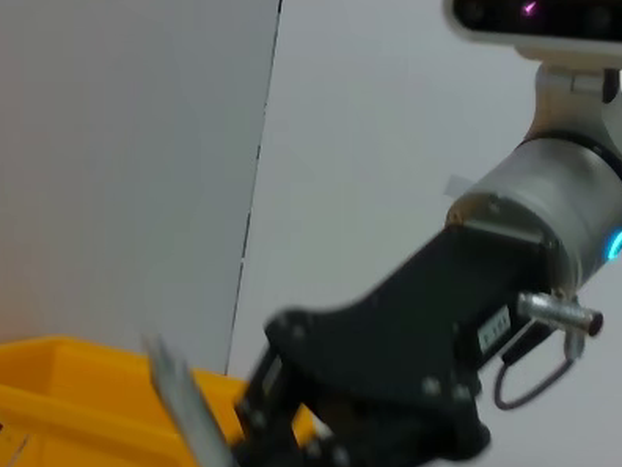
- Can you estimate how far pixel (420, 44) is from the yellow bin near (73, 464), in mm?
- In the real scene, the yellow bin near (73, 464) and pixel (420, 44) are separated by 523mm, point to point.
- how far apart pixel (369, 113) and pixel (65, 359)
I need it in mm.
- A string stretched from pixel (369, 113) to pixel (65, 359) would measure 382mm.
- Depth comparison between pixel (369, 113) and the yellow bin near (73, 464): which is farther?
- Out of pixel (369, 113) and the yellow bin near (73, 464), the one further from the camera is pixel (369, 113).
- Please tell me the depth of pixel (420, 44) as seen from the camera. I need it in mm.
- The range from the camera to pixel (420, 44) is 856mm.
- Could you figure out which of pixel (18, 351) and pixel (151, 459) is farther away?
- In this photo, of pixel (18, 351) and pixel (151, 459), the more distant one is pixel (18, 351).
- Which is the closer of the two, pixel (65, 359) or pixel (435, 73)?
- Checking pixel (65, 359) against pixel (435, 73), the one with less depth is pixel (65, 359).
